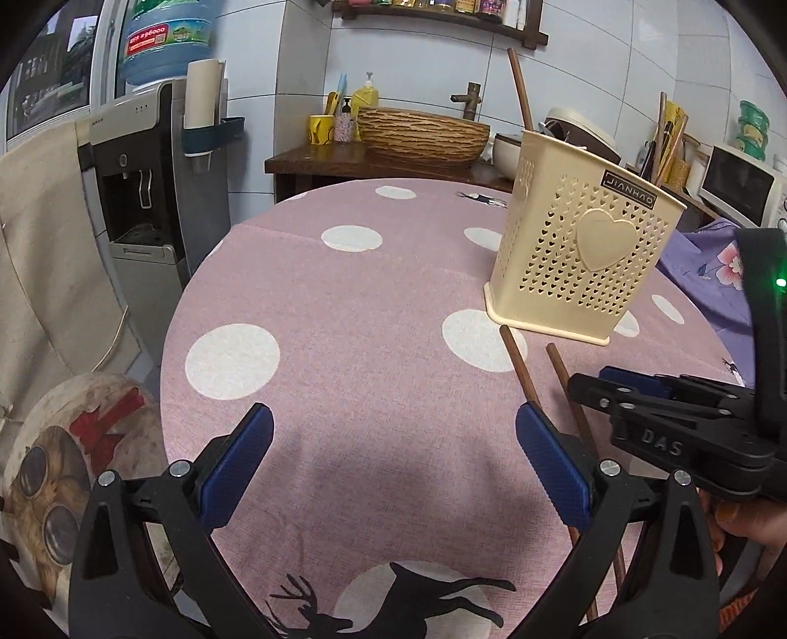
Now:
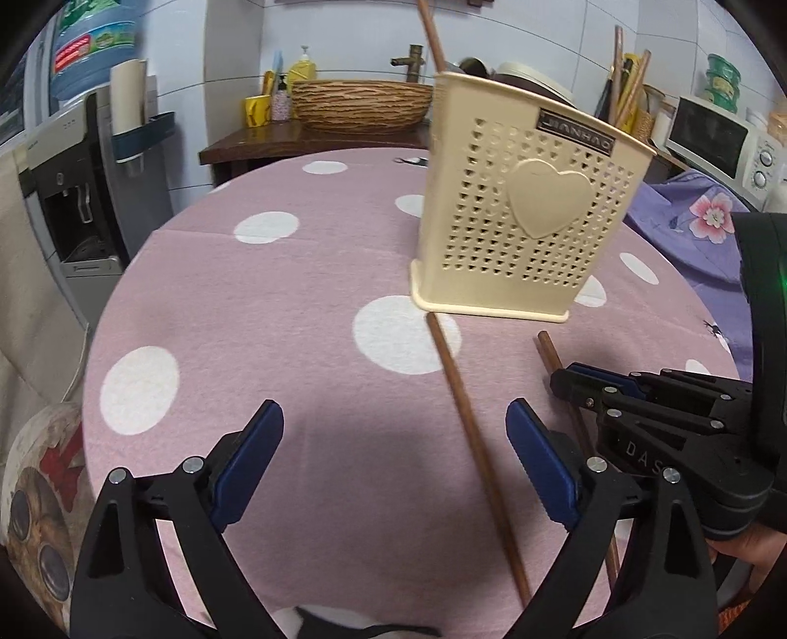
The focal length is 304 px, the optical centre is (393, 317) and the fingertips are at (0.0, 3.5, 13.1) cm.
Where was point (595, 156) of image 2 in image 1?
[641, 208]
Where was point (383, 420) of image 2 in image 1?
[472, 403]
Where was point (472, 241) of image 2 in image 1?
[544, 269]
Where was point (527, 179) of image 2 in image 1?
[591, 224]
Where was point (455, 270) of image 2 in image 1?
[528, 292]
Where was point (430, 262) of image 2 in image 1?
[509, 283]
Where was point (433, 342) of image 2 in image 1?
[506, 349]
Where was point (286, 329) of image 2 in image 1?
[383, 325]
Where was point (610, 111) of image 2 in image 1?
[653, 169]
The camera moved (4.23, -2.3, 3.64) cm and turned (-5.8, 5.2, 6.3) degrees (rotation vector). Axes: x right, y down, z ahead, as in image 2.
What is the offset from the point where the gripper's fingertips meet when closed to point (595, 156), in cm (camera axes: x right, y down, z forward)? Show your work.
Match in image 1: (641, 208)
Lens distortion: too large to triangulate
Depth by eye ≈ 12.4 cm
Right of the camera ≈ 11.4 cm
Down from the camera ≈ -9.1 cm
Offset = (right, down, depth) - fingertips = (11.4, -9.1, 12.4) - (0.0, 3.5, 13.1) = (11.4, -12.6, -0.7) cm
Between the fingers? no
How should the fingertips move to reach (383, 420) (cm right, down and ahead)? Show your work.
Match in image 1: (472, 403)
Lens distortion: too large to triangulate
Depth by eye ≈ 15.4 cm
Right of the camera ≈ -0.5 cm
Down from the camera ≈ 5.4 cm
Offset = (right, down, depth) - fingertips = (-0.5, 5.4, 15.4) - (0.0, 3.5, 13.1) = (-0.5, 1.9, 2.3) cm
Between the fingers? no
